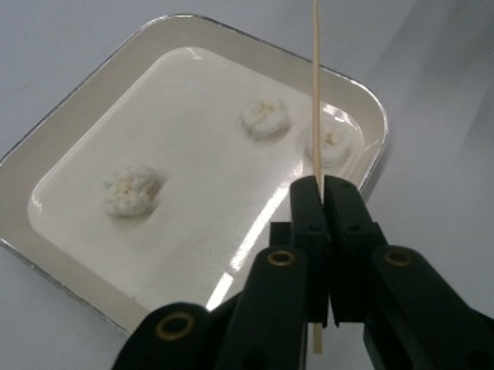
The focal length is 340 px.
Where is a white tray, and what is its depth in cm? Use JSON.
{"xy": [150, 111], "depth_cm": 18.5}
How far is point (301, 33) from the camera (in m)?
0.212
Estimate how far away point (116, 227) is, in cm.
15.8
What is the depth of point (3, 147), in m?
0.179
